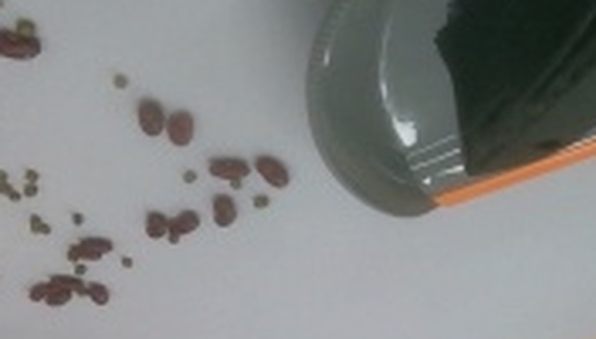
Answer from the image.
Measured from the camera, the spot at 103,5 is 20.4cm away.
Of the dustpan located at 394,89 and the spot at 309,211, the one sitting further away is the spot at 309,211.
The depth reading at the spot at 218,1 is 20.7cm.
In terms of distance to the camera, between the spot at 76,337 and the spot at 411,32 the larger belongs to the spot at 76,337.
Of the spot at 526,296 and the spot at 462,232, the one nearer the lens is the spot at 462,232.
